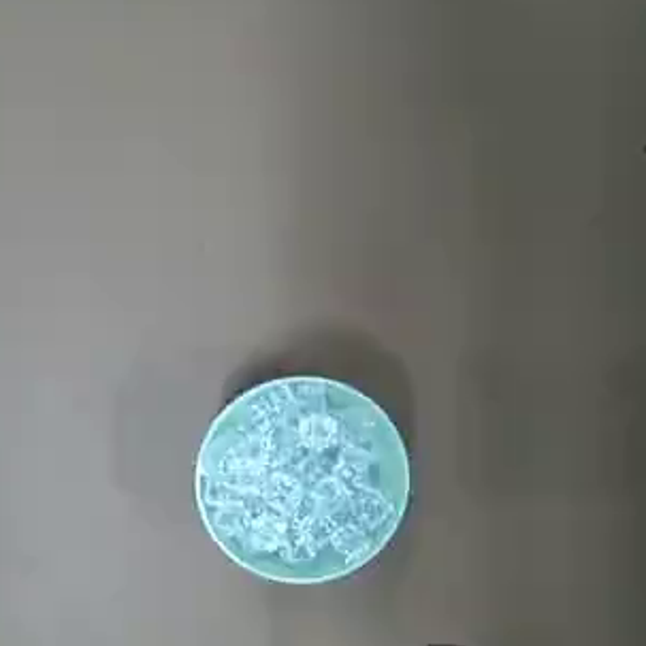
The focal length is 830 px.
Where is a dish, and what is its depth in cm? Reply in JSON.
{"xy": [305, 476], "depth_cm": 53.3}
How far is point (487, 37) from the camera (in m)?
0.531
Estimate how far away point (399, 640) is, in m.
0.593
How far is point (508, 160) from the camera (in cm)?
54.3
